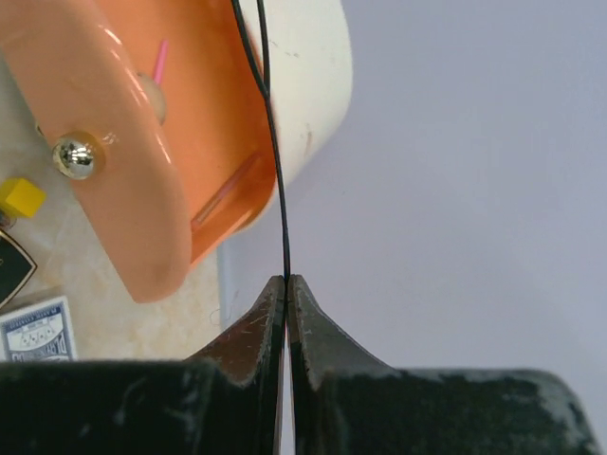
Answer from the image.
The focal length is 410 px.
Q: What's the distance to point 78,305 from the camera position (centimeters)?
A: 41.0
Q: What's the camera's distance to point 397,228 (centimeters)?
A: 51.0
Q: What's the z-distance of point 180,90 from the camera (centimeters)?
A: 28.5
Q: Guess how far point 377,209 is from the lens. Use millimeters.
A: 519
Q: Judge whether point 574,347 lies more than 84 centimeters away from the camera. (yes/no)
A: no
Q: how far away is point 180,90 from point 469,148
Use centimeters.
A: 32.6
